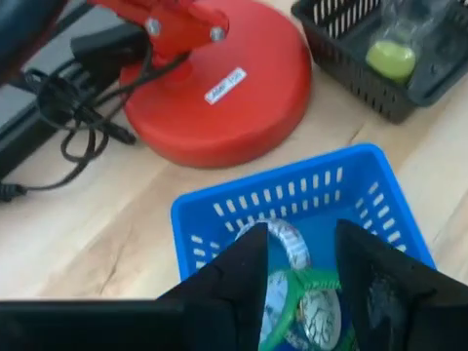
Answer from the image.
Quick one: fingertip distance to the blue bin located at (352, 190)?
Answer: 9 centimeters.
